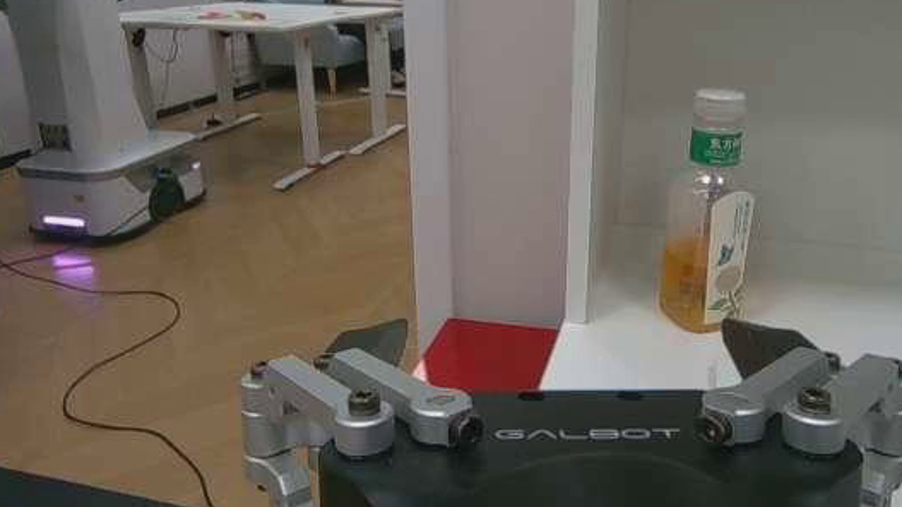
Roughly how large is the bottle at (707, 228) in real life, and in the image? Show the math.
Real size ≈ 20.4 cm
Edges: (696, 331), (724, 90)
Size in pixels = sqrt((724 - 696)^2 + (331 - 90)^2) = 243 px
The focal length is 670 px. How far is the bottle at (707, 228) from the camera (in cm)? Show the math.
Depth = focal length * real size / size in pixels = 670 * 20.4 / 243 = 56.2 cm
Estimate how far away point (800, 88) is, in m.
0.707
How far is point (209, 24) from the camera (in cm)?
298.8
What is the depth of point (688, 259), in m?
0.559
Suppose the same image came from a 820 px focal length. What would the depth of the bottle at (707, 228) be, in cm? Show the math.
Depth = focal length * real size / size in pixels = 820 * 20.4 / 243 = 68.8 cm
